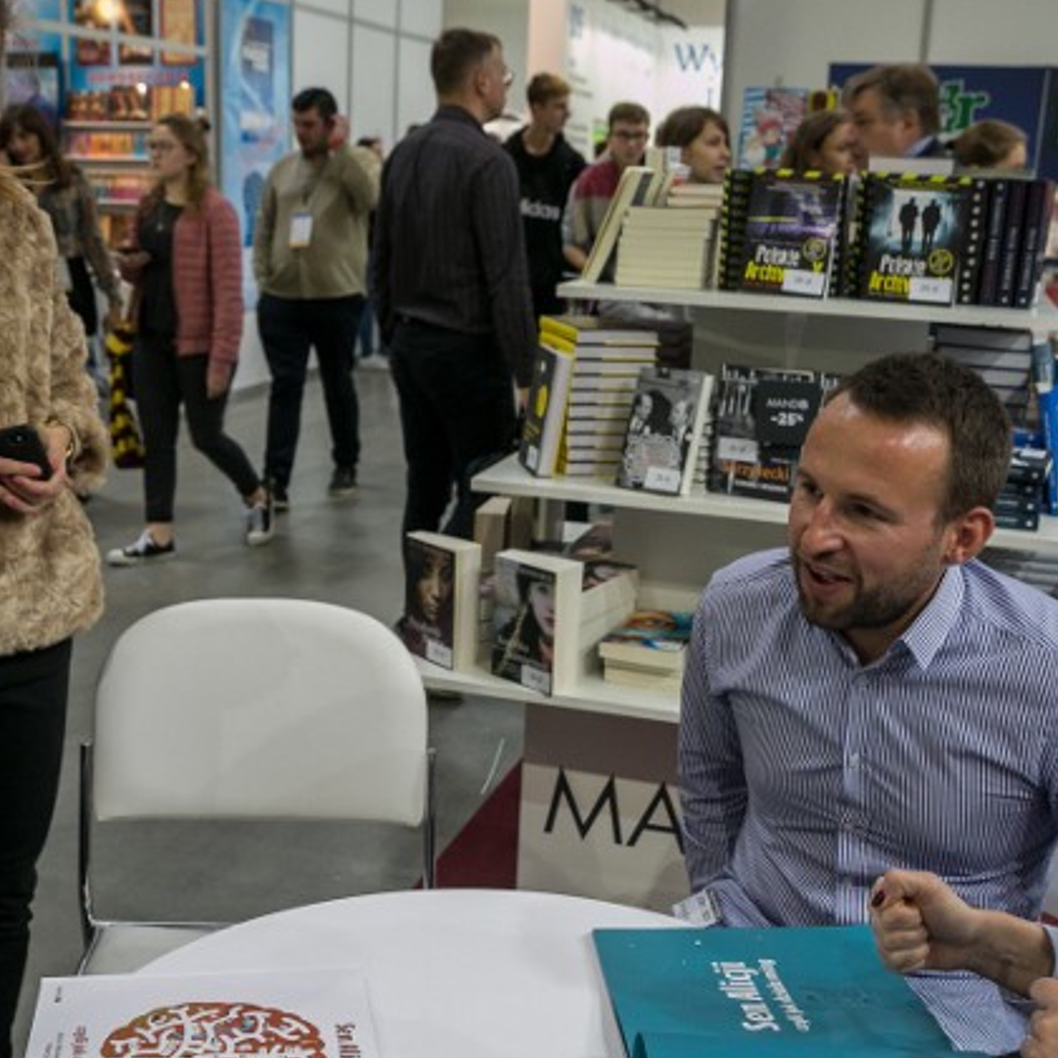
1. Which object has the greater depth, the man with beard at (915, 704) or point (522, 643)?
Point (522, 643).
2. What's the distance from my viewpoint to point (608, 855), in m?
2.52 metres.
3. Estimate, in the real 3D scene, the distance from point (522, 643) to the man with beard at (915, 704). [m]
0.82 metres.
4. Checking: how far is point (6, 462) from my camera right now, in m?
1.53 metres.
